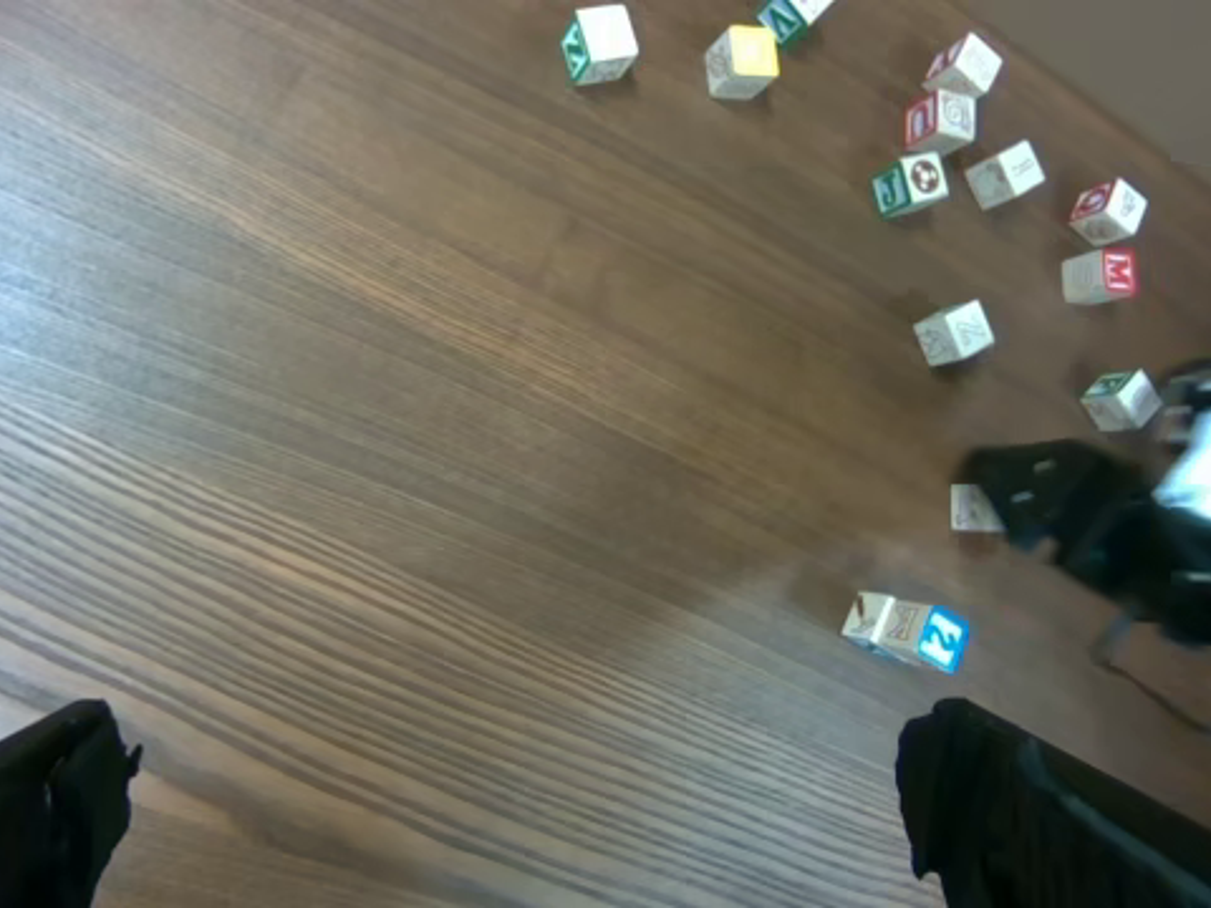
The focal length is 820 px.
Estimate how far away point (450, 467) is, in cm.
44.0
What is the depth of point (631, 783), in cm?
45.5
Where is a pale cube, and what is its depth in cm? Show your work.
Pixel: (601, 39)
Edge pixels: (564, 51), (633, 37)
Apparent size = √((633 - 564)² + (51 - 37)²) = 70 px
Real size ≈ 4.0 cm
Depth = focal length × real size / apparent size = 820 × 4.0 / 70 = 46.9 cm
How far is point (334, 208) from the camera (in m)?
0.434
